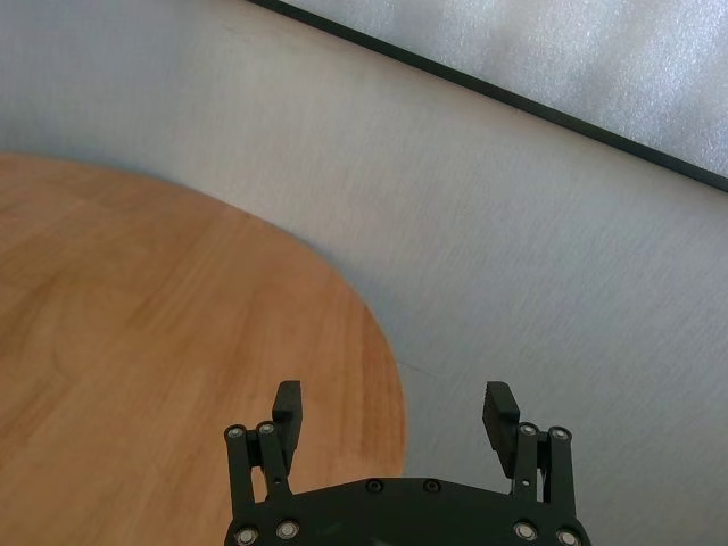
1. What's the camera depth reading for the point at (113,113)?
Looks like 0.593 m.
2. Which is farther out, the point at (620,449) or the point at (396,74)?
The point at (620,449), it's more distant.
3. How far does the camera sit from the point at (94,400)?
The camera is 0.285 m from the point at (94,400).
4. What's the distance from my viewpoint to the point at (379,143)?
Estimated at 0.520 m.
5. Find the real distance, not the image one, between the point at (620,449) and the point at (379,143).
My estimate is 0.516 m.
6. Which of the point at (67,347) or the point at (676,465) is the shorter distance from the camera?
The point at (67,347), I think.
7. Straight-line distance, the point at (67,347) to the point at (676,465)?
0.712 m
8. Could you work out the distance between the point at (94,400) and the point at (113,113)?
It comes to 0.458 m.
